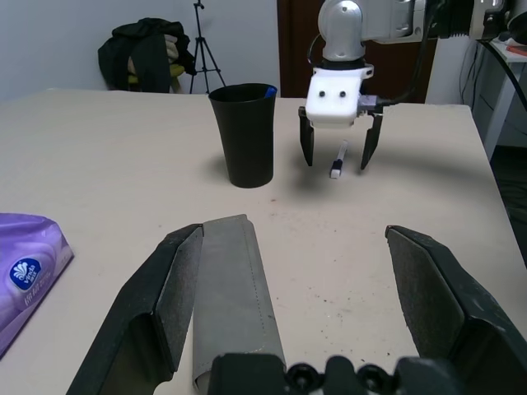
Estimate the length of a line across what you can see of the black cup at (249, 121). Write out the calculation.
Physical size ≈ 13.0 cm
Opposite edges: (240, 84), (265, 183)
Size in the image = √((265 - 240)² + (183 - 84)²) = 102 px
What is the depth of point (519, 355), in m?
0.061
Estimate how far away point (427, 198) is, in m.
0.365
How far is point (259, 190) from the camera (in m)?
0.409
